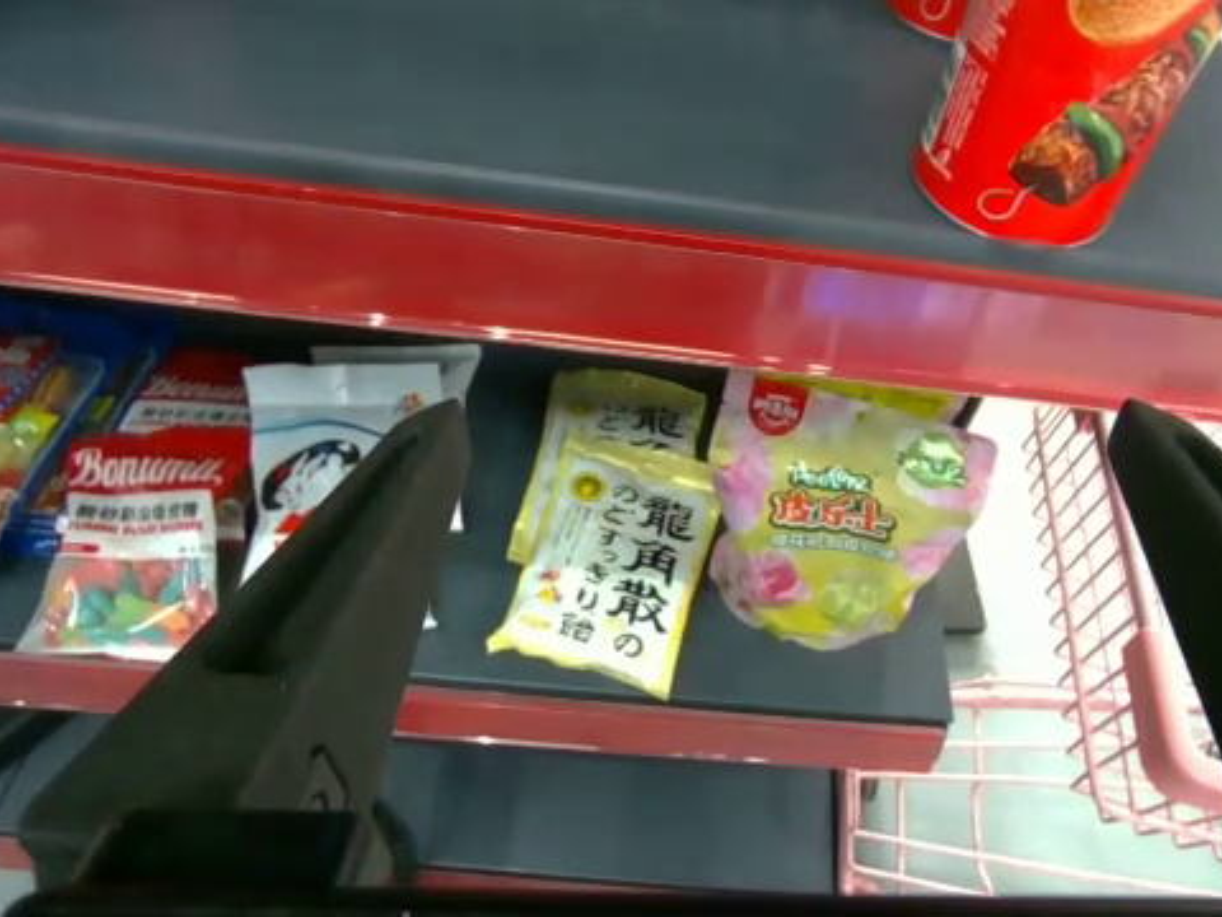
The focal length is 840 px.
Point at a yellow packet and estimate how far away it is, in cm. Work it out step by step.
Location: (630, 526)
Edge pixels: (540, 540), (697, 584)
Size in the image = sqrt((697 - 540)^2 + (584 - 540)^2) = 163 px
True size ≈ 12.0 cm
Distance = focal length * true size / size in the image = 840 * 12.0 / 163 = 61.8 cm
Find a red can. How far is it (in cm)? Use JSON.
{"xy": [1070, 67], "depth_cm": 21.5}
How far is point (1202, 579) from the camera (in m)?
0.104
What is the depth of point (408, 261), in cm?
25.3
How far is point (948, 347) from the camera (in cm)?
27.2
